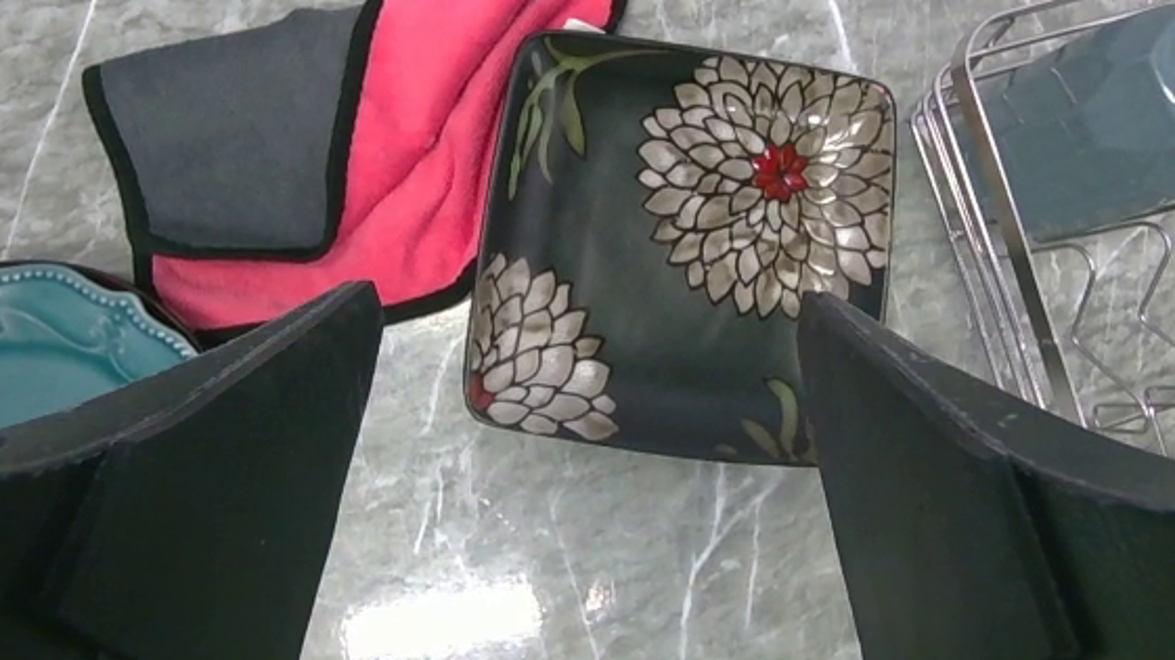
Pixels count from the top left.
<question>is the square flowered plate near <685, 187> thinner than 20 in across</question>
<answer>yes</answer>
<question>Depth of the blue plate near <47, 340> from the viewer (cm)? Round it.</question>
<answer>36 cm or so.</answer>
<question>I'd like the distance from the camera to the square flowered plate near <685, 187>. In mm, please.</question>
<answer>About 411 mm.</answer>
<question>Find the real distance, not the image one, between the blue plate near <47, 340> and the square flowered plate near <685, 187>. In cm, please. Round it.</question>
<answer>They're about 30 cm apart.</answer>
